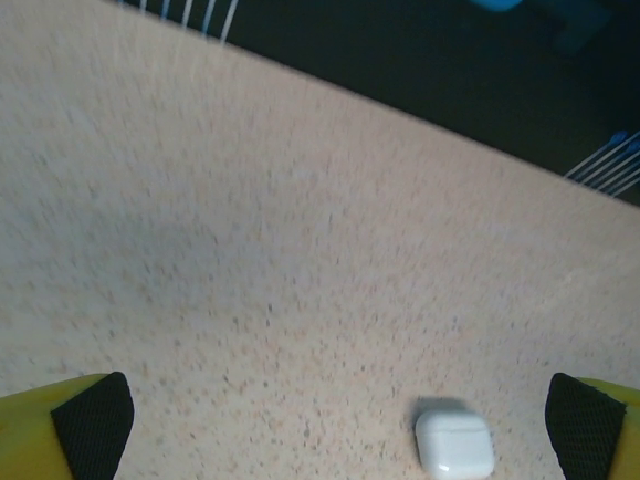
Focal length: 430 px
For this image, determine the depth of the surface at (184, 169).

~32.6 centimeters

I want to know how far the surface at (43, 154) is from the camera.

~28.3 centimeters

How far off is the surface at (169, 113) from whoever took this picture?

~34.7 centimeters

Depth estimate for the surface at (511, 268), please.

~44.6 centimeters

